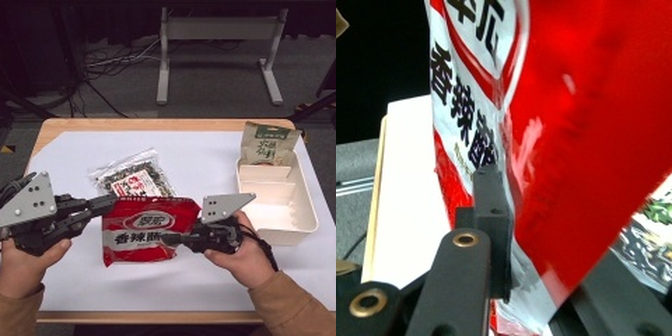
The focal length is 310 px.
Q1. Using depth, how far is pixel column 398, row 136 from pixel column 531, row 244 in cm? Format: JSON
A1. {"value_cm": 34.6}

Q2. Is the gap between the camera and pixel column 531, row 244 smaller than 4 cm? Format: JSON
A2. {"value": false}

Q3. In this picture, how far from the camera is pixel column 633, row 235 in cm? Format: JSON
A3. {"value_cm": 23.0}

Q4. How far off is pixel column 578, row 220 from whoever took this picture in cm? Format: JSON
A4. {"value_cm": 5.6}

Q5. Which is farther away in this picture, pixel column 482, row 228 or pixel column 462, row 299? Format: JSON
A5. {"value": "pixel column 482, row 228"}

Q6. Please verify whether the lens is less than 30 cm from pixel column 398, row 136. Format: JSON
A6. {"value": false}

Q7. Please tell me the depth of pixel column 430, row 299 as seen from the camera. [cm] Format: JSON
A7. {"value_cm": 5.4}

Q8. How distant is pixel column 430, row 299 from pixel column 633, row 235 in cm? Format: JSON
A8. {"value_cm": 20.8}

